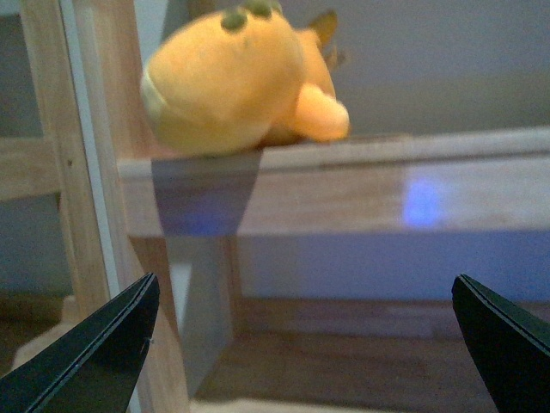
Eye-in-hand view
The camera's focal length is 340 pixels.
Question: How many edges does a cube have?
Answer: Twelve edges

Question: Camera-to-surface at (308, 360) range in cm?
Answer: 52.7

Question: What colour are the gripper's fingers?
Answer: The gripper's fingers are black.

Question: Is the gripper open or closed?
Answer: The gripper is open.

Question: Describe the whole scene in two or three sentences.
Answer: The camera looks at a light wooden shelving unit with a plain wall behind it. A yellow-orange plush toy rests on the upper shelf, and the space on the shelf below looks empty. Two dark gripper fingers come in from the left and right edges of the view.

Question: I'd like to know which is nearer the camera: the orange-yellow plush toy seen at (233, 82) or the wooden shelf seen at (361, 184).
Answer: orange-yellow plush toy

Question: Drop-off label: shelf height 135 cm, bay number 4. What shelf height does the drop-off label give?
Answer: The label gives a shelf height of 135 cm.

